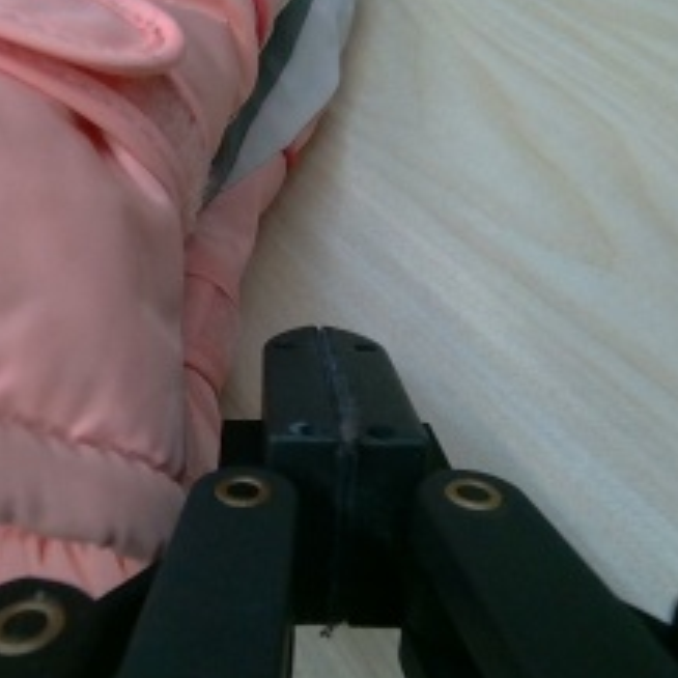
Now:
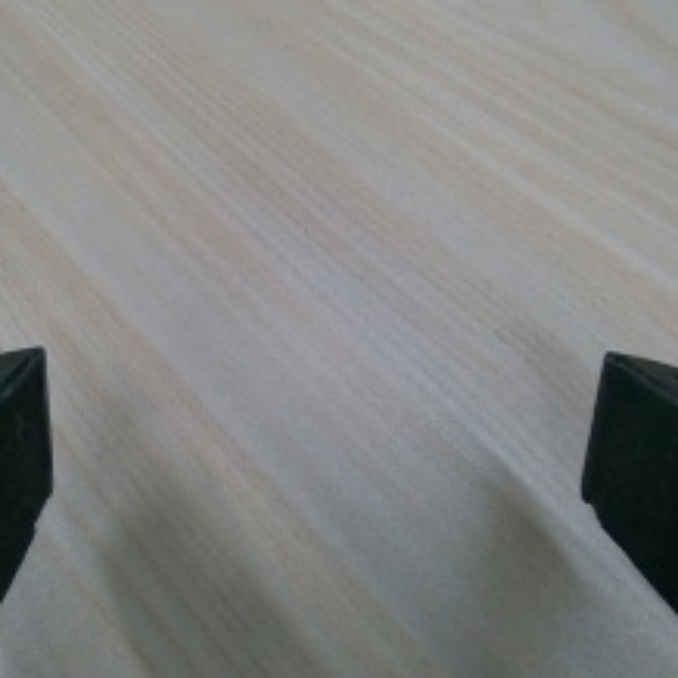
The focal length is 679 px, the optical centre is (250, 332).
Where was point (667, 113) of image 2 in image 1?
[520, 237]
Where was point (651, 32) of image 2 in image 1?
[530, 143]
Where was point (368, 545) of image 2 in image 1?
hidden
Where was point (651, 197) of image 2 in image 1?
[476, 330]
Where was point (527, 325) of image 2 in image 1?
hidden
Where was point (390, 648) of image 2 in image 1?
out of view
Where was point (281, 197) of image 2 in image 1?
hidden
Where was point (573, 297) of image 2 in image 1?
hidden
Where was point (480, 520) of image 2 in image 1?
hidden
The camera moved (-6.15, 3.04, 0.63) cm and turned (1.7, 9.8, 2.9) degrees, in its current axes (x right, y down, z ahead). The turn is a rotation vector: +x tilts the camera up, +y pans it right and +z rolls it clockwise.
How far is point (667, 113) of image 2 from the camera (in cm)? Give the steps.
Same point in image 1: (520, 237)
Lens distortion: small
Without the rotation = (520, 237) rotated by (-1.7, -9.8, -2.9) degrees = (388, 252)
Shift in x = 388 - 667 = -279 px
Pixels from centre = 388 - 250 = 138 px
Depth = (focal length * move right - pixels from centre * move ahead) / shift = (679 * (-6.15) - 138 * 0.63) / (-279) = (-4175.85 - 86.94) / (-279) = -4262.79 / (-279) = 15.3 cm
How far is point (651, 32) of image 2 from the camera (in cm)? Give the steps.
Same point in image 1: (530, 143)
Lens distortion: small
Without the rotation = (530, 143) rotated by (-1.7, -9.8, -2.9) degrees = (392, 163)
Shift in x = 392 - 651 = -259 px
Pixels from centre = 392 - 250 = 142 px
Depth = (focal length * move right - pixels from centre * move ahead) / shift = (679 * (-6.15) - 142 * 0.63) / (-259) = (-4175.85 - 89.46) / (-259) = -4265.31 / (-259) = 16.5 cm
